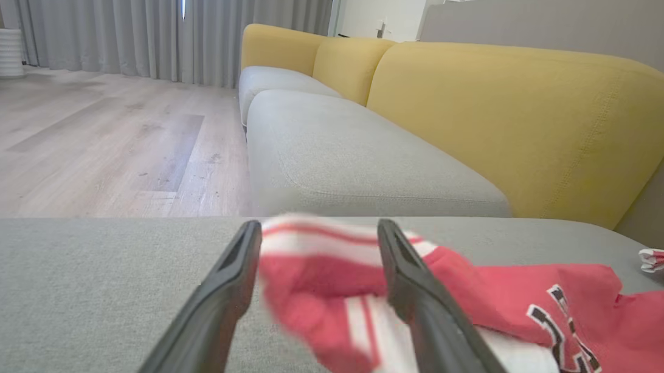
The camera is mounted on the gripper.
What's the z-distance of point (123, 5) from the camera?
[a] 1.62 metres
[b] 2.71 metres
[b] 2.71 metres

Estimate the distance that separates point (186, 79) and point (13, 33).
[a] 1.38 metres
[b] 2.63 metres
[a] 1.38 metres

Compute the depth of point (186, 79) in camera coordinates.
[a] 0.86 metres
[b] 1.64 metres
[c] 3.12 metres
[c] 3.12 metres

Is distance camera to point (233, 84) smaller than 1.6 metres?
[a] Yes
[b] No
[b] No

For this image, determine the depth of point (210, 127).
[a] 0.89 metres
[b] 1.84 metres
[b] 1.84 metres

